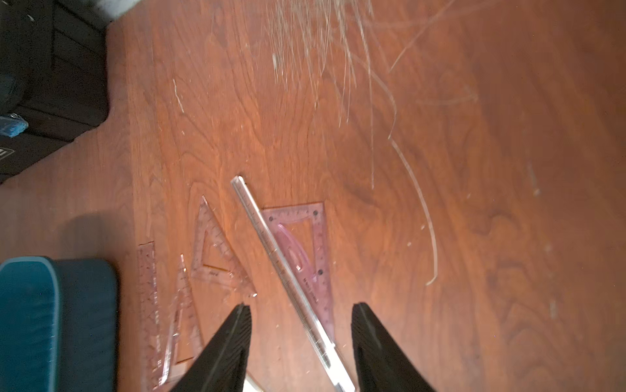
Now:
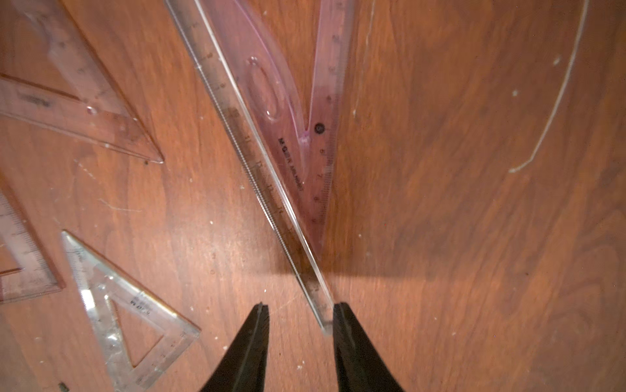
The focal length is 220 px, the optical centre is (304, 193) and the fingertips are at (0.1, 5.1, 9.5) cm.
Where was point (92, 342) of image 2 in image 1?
out of view
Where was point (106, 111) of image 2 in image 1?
[236, 275]
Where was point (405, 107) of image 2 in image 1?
[357, 257]
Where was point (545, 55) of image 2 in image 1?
[416, 225]
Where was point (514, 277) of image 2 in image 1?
[468, 359]
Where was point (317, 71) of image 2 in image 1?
[315, 247]
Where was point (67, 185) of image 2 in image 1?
[218, 309]
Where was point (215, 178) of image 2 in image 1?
[278, 301]
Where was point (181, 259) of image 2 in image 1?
[263, 350]
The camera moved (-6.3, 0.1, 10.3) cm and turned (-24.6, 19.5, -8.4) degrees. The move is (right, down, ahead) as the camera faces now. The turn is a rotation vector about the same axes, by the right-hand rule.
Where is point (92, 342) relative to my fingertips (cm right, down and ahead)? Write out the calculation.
Same point in image 1: out of view, so can't triangulate
Depth ≈ 12.8 cm
Right of the camera ≈ -12.4 cm
Down from the camera ≈ 8.1 cm
Offset = (right, down, depth) − fingertips = (-12.4, 8.1, 12.8) − (0.1, 5.1, 9.5) = (-12.5, 3.0, 3.3) cm
Between the fingers? no
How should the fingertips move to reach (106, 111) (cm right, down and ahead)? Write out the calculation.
Same point in image 1: (236, 275)
Lens distortion: small, but non-square pixels can throw off triangulation
Depth ≈ 9.1 cm
Right of the camera ≈ -8.3 cm
Down from the camera ≈ -3.2 cm
Offset = (right, down, depth) − fingertips = (-8.3, -3.2, 9.1) − (0.1, 5.1, 9.5) = (-8.4, -8.3, -0.4) cm
Between the fingers? no
